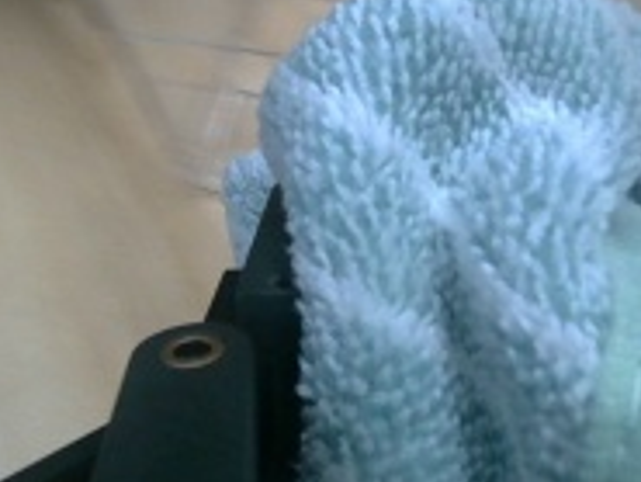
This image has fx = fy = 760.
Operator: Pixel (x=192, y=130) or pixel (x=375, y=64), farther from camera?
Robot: pixel (x=192, y=130)
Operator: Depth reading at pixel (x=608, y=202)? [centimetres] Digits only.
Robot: 7.5
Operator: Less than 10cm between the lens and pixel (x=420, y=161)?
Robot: yep
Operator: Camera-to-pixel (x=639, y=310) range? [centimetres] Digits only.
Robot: 6.9
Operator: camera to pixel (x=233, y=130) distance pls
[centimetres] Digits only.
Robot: 26.8
